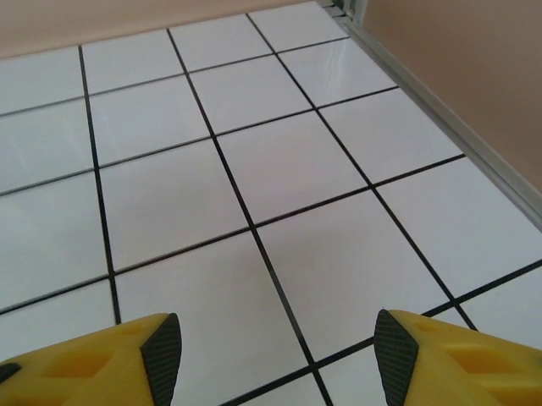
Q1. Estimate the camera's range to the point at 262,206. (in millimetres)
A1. 254 mm

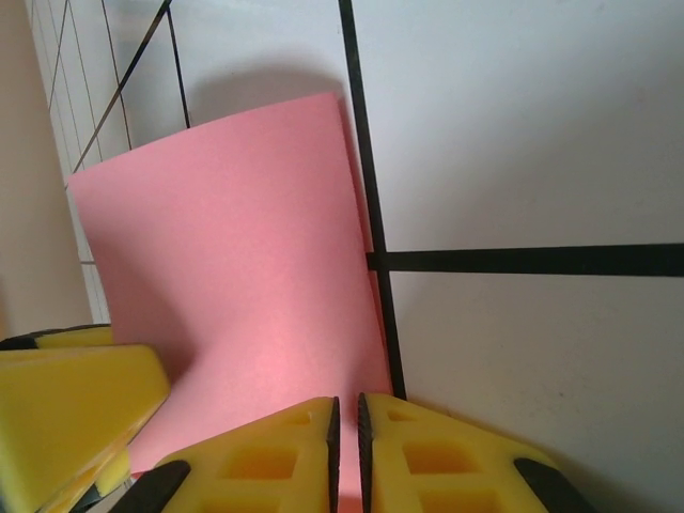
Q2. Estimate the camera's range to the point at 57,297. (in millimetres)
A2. 591 mm

